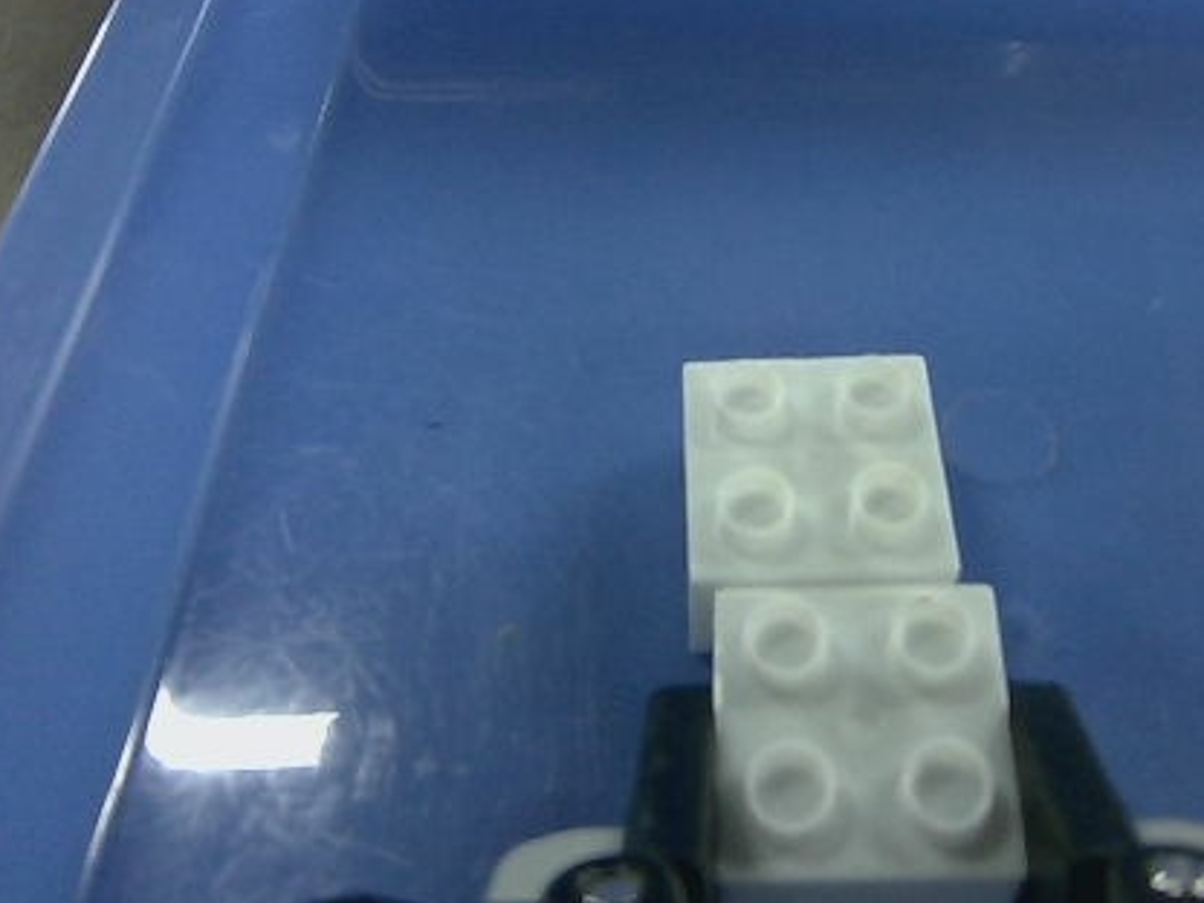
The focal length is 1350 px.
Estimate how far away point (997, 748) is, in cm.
14.0
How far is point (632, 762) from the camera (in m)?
0.16
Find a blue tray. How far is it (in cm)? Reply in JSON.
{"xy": [76, 244], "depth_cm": 17.2}
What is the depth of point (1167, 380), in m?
0.20
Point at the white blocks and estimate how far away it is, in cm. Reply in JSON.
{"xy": [820, 461], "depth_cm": 16.5}
